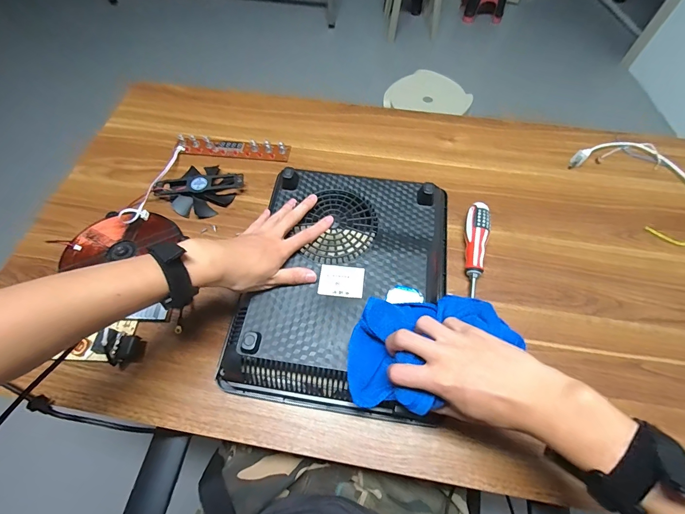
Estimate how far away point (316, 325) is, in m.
0.415
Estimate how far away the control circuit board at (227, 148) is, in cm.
59.7
